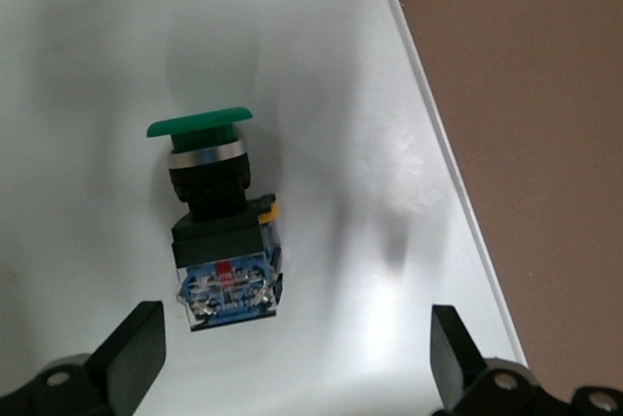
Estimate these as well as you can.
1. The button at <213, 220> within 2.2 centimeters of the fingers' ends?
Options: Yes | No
No
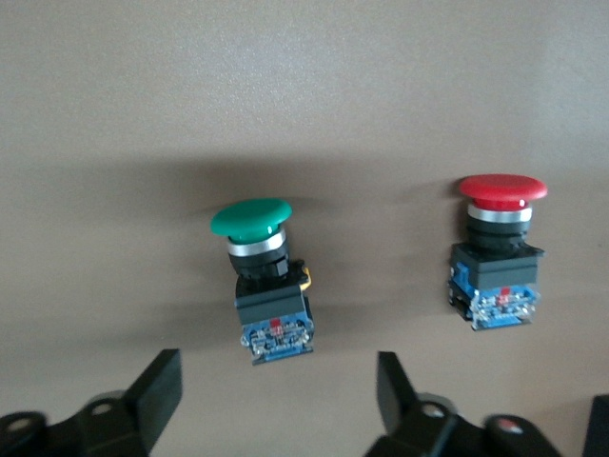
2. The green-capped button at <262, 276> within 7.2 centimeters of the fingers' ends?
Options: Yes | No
Yes
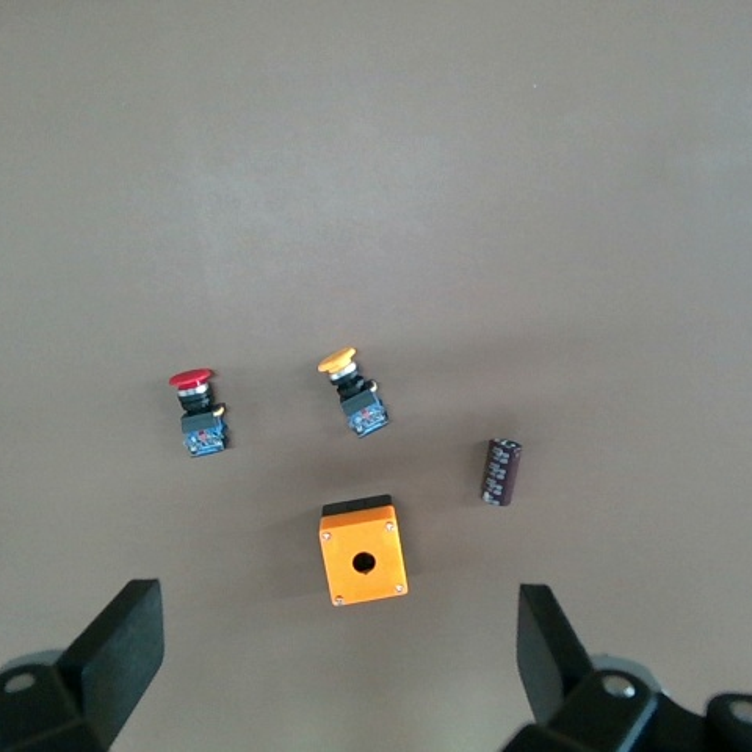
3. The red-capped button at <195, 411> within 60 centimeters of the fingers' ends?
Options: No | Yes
Yes
